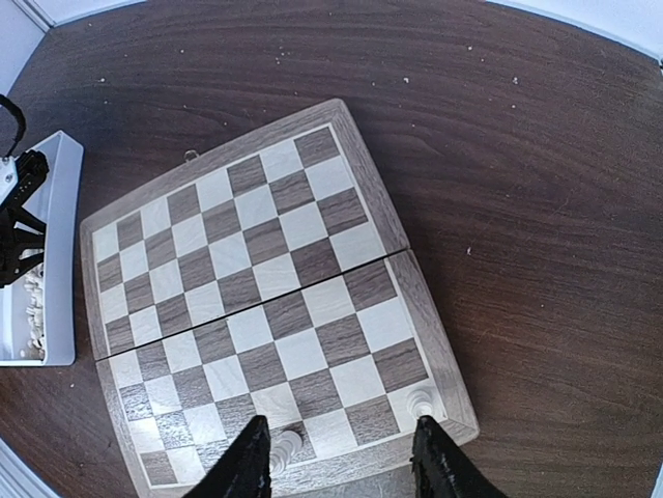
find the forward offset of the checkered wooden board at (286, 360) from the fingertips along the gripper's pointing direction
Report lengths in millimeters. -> Still 121 millimeters.
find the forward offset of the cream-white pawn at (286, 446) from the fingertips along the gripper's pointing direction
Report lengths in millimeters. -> Still 69 millimeters.
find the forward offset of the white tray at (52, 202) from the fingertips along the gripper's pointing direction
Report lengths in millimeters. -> Still 222 millimeters.
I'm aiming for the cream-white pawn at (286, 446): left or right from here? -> The cream-white pawn at (286, 446)? left.
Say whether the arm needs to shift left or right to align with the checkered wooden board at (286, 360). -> Left, no doubt.
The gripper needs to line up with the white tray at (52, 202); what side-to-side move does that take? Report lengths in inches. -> About 12.2 inches to the left.
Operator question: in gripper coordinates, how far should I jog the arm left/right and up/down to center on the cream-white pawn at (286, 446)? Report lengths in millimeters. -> The alignment correction needed for the cream-white pawn at (286, 446) in the gripper's frame is 34 millimeters to the left and 112 millimeters down.
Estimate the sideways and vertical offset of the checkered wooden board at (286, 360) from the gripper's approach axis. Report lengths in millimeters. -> You'd move 37 millimeters to the left and 81 millimeters down.
